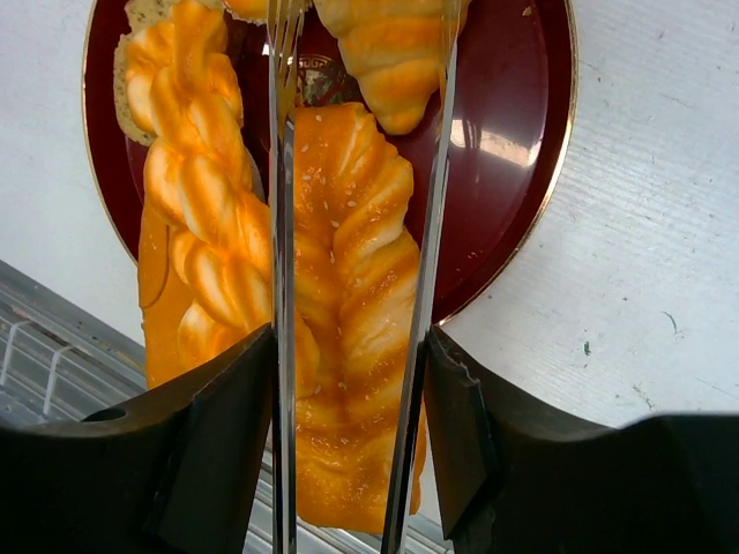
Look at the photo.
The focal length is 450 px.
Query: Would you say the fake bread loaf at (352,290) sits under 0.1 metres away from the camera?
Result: no
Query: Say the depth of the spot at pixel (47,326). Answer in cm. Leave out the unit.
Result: 38.8
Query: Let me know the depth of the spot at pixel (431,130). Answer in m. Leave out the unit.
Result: 0.260
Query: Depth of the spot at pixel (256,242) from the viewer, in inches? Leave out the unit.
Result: 8.5
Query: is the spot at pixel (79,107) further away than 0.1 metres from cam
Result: yes
